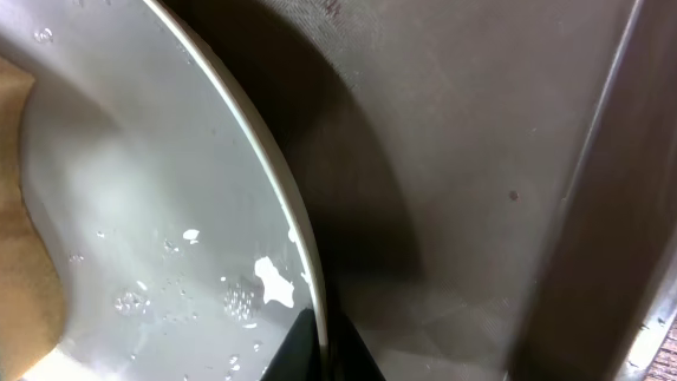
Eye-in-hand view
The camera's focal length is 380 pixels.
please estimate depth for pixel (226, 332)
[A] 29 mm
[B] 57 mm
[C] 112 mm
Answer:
[C] 112 mm
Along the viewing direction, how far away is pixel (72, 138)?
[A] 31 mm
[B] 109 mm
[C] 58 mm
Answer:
[B] 109 mm
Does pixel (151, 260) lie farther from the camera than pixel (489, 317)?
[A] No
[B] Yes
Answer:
[B] Yes
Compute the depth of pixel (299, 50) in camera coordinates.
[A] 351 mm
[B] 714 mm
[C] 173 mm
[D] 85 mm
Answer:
[D] 85 mm
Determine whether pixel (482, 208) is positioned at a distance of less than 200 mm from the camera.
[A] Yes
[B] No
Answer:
[A] Yes
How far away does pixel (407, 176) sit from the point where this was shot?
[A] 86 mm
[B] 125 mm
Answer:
[A] 86 mm
